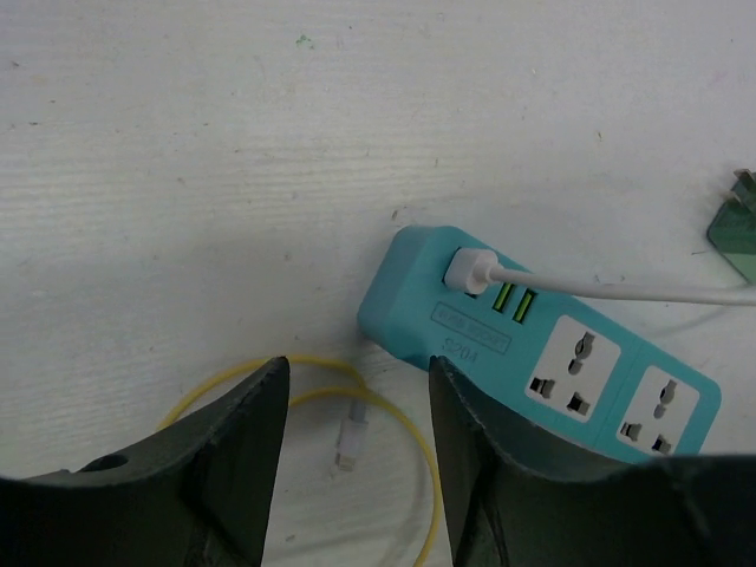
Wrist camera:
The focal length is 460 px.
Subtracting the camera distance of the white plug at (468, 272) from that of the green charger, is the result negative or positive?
positive

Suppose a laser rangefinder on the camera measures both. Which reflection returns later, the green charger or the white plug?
the green charger

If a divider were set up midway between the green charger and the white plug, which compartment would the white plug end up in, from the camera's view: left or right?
left

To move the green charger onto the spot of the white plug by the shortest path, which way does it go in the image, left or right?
left

